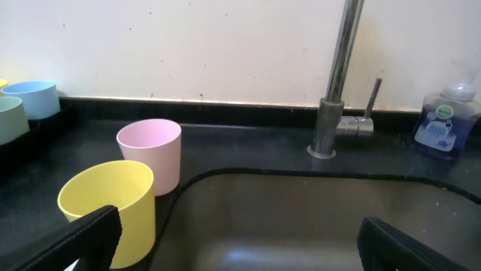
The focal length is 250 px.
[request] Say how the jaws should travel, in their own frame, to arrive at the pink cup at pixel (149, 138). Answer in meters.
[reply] left 0.125 meters, down 0.080 meters, forward 0.218 meters
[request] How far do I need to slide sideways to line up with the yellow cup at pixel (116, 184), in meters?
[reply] left 0.132 meters
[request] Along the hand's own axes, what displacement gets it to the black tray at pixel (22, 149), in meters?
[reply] left 0.334 meters, down 0.115 meters, forward 0.243 meters
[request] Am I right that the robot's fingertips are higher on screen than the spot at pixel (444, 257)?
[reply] yep
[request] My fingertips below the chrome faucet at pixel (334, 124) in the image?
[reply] yep
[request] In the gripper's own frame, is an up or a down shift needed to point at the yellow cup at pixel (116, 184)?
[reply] down
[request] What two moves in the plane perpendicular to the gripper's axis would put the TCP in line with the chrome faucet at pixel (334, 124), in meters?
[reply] right 0.142 meters, down 0.085 meters
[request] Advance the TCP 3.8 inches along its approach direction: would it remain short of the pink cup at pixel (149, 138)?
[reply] yep
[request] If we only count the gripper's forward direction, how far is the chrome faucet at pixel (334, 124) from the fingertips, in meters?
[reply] approximately 0.277 meters
